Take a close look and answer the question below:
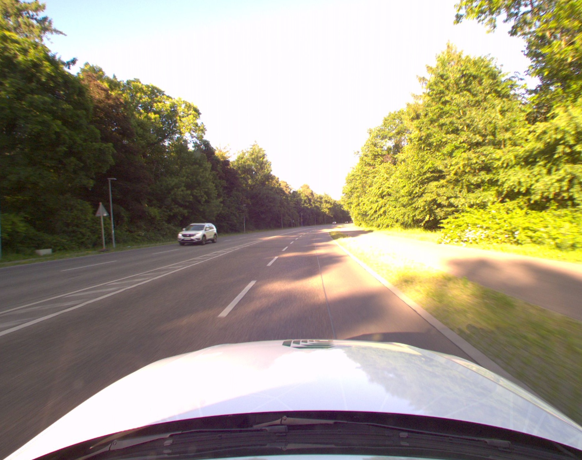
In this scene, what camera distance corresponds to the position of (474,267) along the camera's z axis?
889cm

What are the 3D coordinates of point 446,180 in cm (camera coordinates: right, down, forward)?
(970, -303, 1891)

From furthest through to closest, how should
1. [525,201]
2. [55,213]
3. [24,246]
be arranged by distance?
[55,213] → [24,246] → [525,201]

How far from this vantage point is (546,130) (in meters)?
11.3

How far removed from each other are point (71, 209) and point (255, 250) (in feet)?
47.3

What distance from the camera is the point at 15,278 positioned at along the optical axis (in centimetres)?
980

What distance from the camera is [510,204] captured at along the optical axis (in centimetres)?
1374

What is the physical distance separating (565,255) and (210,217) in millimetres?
37705

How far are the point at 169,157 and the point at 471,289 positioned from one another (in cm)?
3993

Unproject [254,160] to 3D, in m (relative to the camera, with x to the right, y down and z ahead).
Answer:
(-8.48, -16.05, 72.99)

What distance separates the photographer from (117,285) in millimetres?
8116

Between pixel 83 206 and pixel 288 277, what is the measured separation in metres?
20.4

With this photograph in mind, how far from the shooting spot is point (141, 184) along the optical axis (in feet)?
94.6

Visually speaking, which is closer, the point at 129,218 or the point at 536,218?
the point at 536,218

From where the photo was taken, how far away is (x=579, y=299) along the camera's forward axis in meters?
5.25

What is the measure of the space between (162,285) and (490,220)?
46.0 feet

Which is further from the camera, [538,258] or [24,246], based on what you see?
[24,246]

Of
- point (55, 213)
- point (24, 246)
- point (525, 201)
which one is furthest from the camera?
point (55, 213)

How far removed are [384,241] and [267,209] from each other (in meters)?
54.1

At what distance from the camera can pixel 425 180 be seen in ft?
69.5

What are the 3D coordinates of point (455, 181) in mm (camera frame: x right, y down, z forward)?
(10146, -2952, 18600)

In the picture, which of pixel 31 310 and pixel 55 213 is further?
pixel 55 213

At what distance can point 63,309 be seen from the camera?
234 inches
